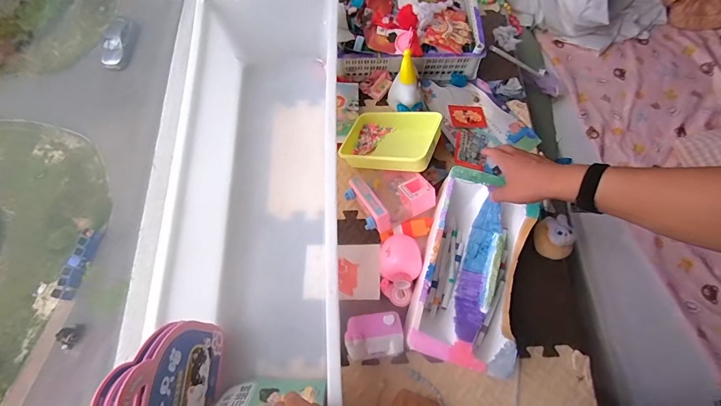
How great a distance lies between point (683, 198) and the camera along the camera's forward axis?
16.73 inches

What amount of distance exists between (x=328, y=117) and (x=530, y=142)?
502 millimetres

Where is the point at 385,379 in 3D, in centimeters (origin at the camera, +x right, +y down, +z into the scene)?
(4.5, 32.4, 66.0)

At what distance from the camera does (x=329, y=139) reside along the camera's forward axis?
0.631 m

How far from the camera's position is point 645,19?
118.0 cm

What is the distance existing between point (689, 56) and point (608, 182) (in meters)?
1.115

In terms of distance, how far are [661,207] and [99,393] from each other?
0.722 metres

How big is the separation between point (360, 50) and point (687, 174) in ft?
2.107

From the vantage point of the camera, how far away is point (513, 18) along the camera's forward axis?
3.610ft

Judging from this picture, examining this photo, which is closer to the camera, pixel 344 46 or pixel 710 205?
pixel 710 205

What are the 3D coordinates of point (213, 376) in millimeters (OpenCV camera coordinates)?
(-255, 300, 624)

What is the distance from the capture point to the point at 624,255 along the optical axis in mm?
886

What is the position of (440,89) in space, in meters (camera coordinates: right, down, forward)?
(0.194, -0.275, 0.868)

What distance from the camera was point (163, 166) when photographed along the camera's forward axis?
2.833 feet

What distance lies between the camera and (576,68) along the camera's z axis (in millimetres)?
1131

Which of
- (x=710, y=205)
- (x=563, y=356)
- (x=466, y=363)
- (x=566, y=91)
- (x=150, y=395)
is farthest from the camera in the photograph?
(x=566, y=91)

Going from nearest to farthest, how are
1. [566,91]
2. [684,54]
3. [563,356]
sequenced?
[563,356] → [566,91] → [684,54]

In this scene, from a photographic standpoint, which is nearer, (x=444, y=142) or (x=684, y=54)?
(x=444, y=142)

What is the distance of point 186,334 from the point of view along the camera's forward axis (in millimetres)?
568

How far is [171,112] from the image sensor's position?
2.944 ft

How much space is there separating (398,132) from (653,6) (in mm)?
1063

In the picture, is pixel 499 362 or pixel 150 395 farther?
pixel 499 362

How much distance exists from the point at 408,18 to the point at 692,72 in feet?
3.241
